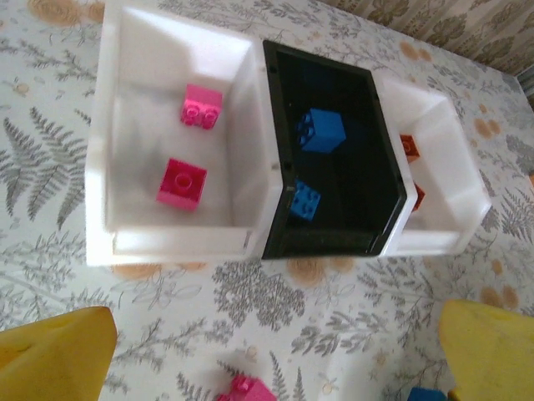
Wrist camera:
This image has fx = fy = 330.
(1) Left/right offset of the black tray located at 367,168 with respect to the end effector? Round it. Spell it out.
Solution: nine centimetres right
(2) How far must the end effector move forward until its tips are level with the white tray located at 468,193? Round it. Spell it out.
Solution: twenty-four centimetres
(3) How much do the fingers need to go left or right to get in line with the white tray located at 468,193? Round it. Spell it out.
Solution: twenty centimetres right
